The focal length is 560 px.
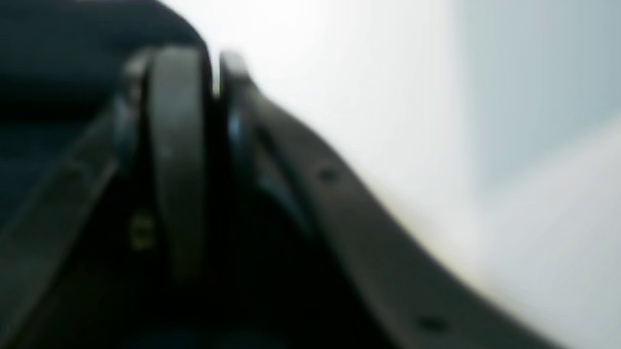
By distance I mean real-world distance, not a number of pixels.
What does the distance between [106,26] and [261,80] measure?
0.179ft

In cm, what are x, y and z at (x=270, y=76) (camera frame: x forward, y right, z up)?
(18.2, -1.3, 3.2)

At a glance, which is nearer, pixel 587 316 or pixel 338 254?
pixel 338 254

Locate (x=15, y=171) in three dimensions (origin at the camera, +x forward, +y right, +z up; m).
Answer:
(0.134, -0.075, 0.000)

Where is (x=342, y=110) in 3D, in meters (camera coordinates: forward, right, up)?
(0.188, 0.010, 0.021)

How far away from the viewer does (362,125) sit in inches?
7.47

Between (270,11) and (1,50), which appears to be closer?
(1,50)

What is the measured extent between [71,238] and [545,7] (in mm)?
205

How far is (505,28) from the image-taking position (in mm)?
215

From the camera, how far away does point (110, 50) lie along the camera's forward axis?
14.4cm

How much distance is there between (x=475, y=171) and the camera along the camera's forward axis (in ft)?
0.657

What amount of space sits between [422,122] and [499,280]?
0.182 feet

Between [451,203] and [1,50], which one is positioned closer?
[1,50]

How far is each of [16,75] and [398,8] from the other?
0.130 meters

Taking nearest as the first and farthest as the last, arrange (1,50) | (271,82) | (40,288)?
(40,288)
(1,50)
(271,82)

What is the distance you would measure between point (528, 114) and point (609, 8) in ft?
0.195

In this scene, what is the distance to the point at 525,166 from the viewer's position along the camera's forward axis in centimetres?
20.7

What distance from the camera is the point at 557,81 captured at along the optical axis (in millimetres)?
218

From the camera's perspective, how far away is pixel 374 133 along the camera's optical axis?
0.625ft

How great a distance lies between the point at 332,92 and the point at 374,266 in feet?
0.413

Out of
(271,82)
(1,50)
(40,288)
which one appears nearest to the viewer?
(40,288)

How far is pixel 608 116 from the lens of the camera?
222mm

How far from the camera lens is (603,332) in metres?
0.205
